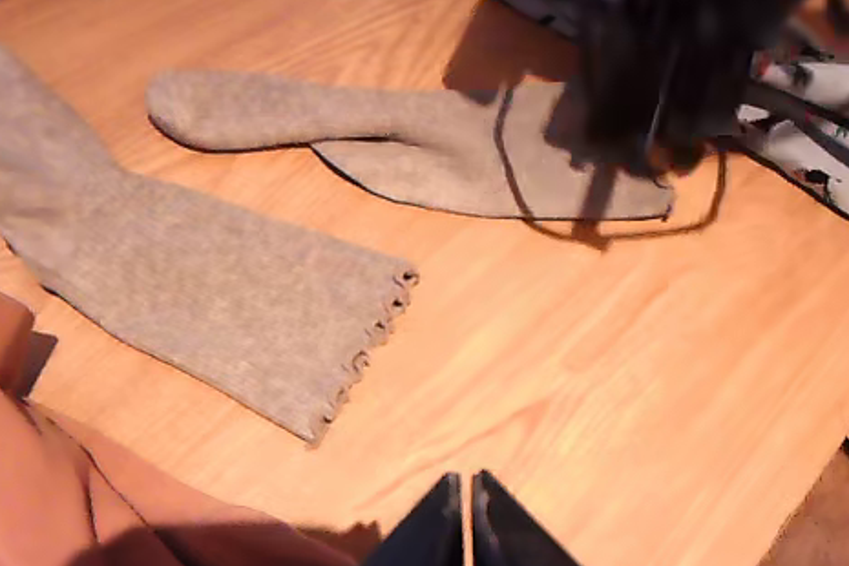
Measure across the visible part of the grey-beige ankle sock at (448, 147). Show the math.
Actual span ~ 20.1 cm
Edge pixels: (174, 137), (612, 154)
Span in the image = sqrt((612 - 174)**2 + (154 - 137)**2) = 438 px
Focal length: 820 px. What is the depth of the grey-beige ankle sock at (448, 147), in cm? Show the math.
Distance = focal length * actual span / span in the image = 820 * 20.1 / 438 = 37.6 cm
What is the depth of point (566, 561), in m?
0.100
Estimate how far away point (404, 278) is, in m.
0.349
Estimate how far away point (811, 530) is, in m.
1.137
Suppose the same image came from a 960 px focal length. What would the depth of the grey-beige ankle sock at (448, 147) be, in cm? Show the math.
Distance = focal length * actual span / span in the image = 960 * 20.1 / 438 = 44.1 cm
